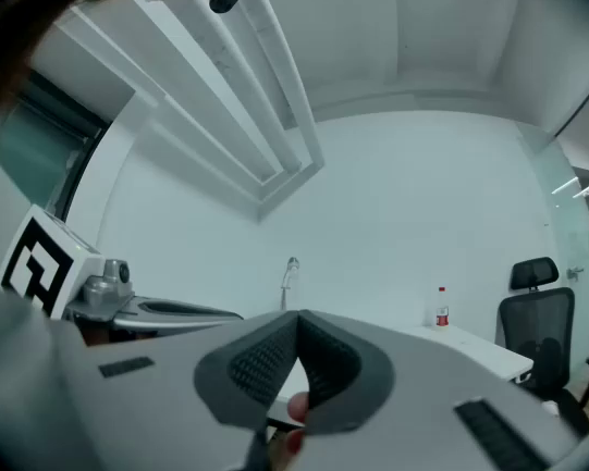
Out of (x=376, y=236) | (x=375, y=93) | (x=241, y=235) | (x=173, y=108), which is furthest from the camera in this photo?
(x=375, y=93)

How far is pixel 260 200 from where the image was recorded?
4.176 ft

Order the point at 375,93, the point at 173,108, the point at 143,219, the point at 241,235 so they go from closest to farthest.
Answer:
the point at 143,219, the point at 173,108, the point at 241,235, the point at 375,93

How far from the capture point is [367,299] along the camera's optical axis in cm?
85.5

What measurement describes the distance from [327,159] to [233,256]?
3.124ft

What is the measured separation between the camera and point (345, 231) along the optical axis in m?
0.990

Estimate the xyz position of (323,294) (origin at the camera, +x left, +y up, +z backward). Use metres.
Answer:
(-0.175, -0.352, -0.948)

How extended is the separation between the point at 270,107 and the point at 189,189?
1.964 ft

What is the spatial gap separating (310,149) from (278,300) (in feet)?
3.341

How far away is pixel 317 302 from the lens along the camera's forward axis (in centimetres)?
94.8

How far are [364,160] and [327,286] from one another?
0.896m

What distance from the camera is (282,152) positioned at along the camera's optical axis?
1.029 meters

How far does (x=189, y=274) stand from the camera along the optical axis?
66.8cm

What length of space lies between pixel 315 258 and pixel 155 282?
837 mm

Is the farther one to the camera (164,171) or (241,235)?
(241,235)

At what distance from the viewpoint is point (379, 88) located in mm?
1289

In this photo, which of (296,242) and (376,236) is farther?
(296,242)

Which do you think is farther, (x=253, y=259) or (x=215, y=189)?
(x=253, y=259)

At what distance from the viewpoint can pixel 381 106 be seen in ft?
4.102

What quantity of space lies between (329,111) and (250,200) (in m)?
1.258

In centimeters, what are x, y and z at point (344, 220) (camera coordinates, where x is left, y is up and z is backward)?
(-31.6, 9.5, -100.7)

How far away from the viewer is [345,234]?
985 millimetres

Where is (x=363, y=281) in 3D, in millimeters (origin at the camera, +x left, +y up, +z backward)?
(-392, -264, -887)
